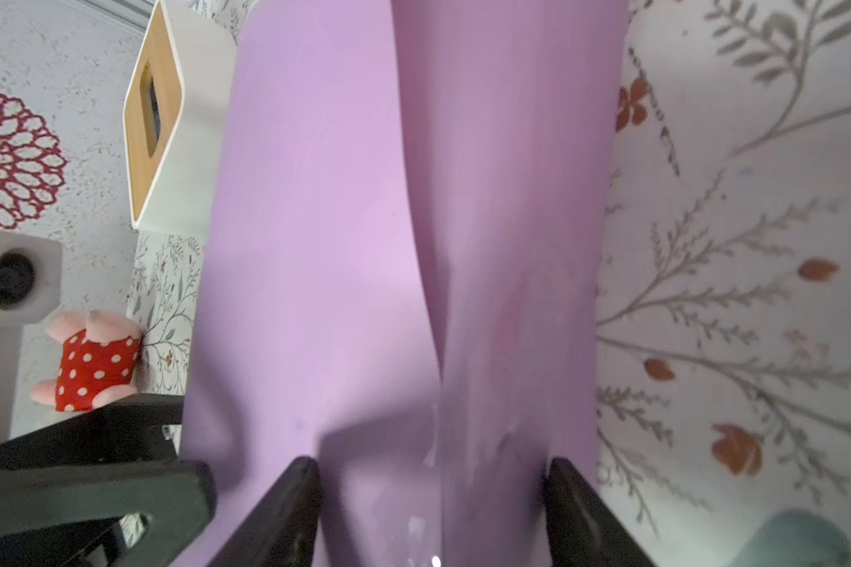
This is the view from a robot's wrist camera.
(1) teleop check: sideways distance from claw to the wrapping paper at (395, 350)? Tell me briefly.
Solution: 0.8 centimeters left to line up with the wrapping paper at (395, 350).
(2) For the wrapping paper at (395, 350), give the up-or-down offset from the gripper's boresight in the wrist image. Tell me briefly.
Solution: Around 3.7 centimeters up, I think.
